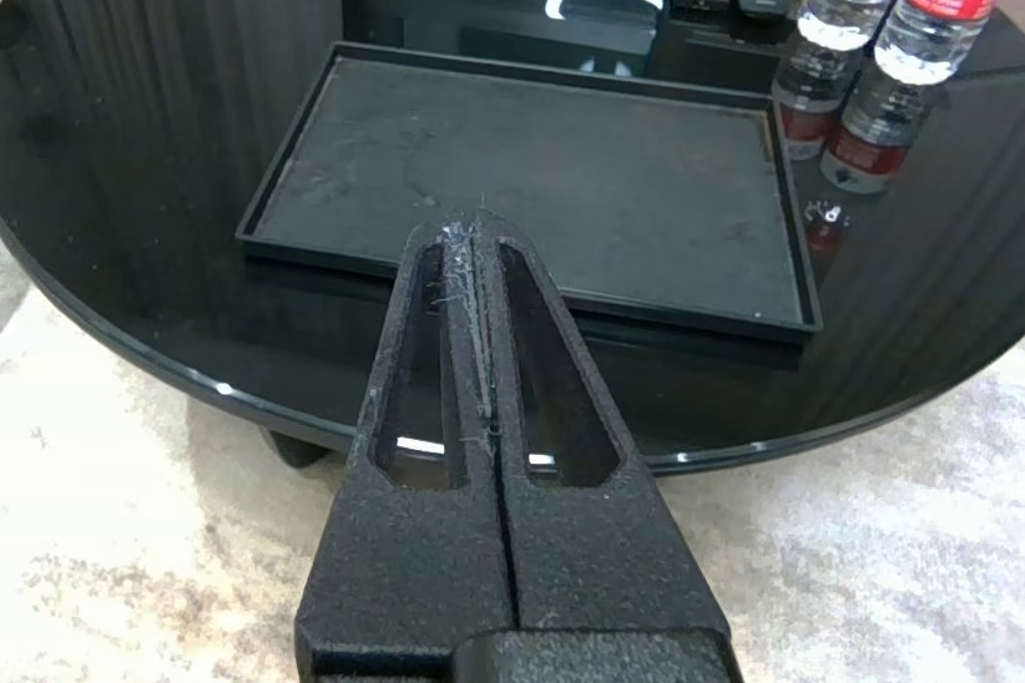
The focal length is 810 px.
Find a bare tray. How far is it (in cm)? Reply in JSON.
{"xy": [546, 170], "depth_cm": 58.9}
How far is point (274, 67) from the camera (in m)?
0.685
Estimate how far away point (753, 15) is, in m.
0.745
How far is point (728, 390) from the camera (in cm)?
45.9
